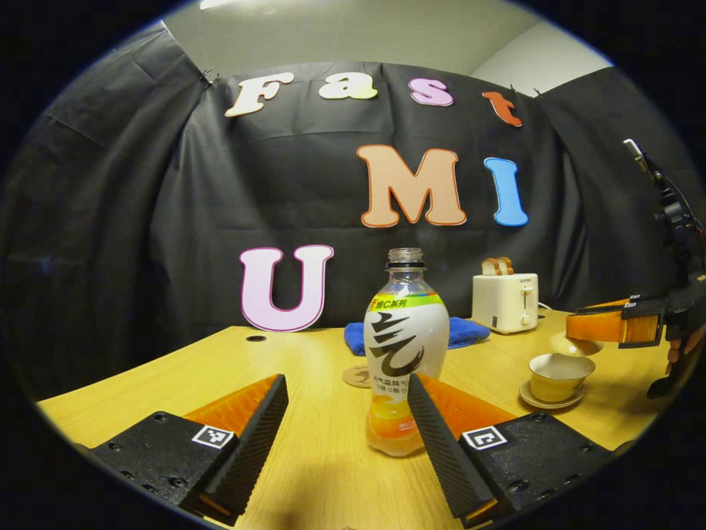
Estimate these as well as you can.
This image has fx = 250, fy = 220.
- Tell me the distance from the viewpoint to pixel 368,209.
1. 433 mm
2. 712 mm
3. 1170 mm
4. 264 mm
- 2
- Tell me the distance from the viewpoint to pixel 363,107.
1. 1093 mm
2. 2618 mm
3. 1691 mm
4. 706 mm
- 4
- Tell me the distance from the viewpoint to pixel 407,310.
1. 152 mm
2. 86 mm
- 1
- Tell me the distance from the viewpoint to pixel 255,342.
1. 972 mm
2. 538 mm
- 2
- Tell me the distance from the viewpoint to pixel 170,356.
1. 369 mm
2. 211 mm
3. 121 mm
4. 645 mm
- 1
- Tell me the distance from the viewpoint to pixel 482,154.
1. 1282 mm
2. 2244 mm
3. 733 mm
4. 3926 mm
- 3
